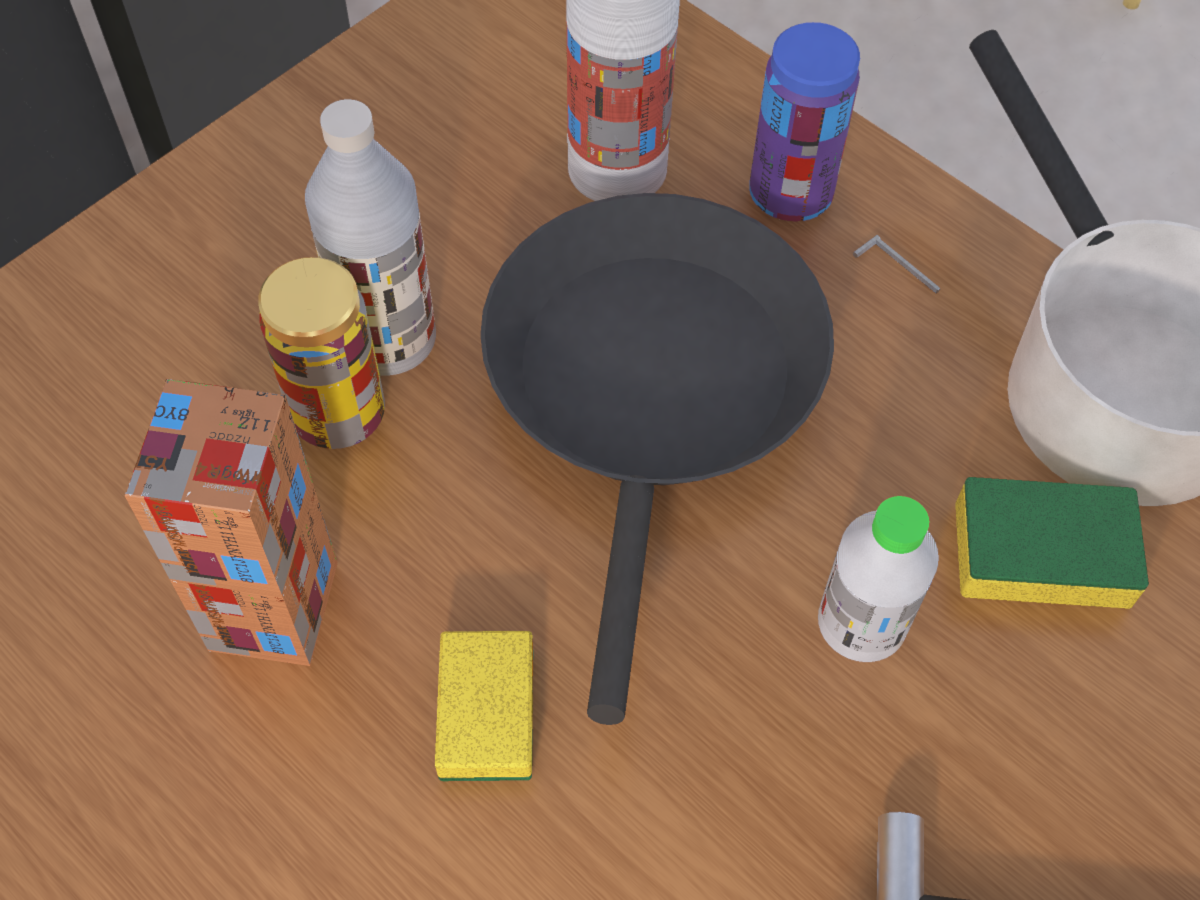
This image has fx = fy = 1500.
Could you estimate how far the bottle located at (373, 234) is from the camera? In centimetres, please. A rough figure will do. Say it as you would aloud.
Ninety-two centimetres.
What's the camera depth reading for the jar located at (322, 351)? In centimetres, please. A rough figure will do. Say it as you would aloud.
Ninety-two centimetres.
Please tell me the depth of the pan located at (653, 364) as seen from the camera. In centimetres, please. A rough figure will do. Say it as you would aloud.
One hundred six centimetres.
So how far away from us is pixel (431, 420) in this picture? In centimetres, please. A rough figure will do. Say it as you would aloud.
One hundred four centimetres.
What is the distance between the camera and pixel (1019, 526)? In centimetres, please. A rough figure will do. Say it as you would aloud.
Ninety-six centimetres.
